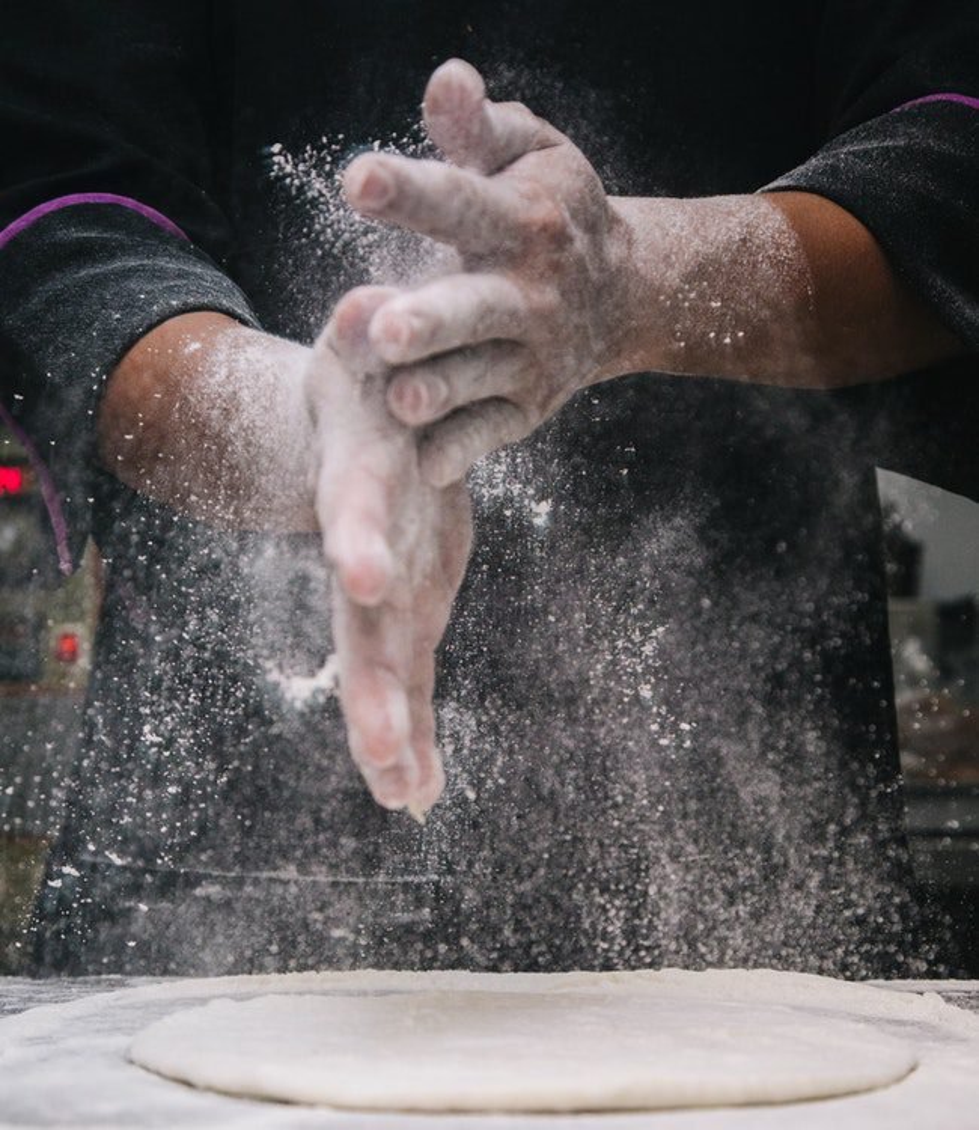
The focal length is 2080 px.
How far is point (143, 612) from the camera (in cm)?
117.5
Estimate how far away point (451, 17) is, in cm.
117.0
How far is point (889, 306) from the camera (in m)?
1.05
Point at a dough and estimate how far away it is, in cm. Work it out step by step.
Position in the image: (533, 1043)
Edge pixels: (130, 1049), (913, 1049)
Size in the image = 913 − 130 = 783 px
Actual size ≈ 30.0 cm
Depth = focal length × actual size / size in the image = 2080 × 30.0 / 783 = 79.7 cm
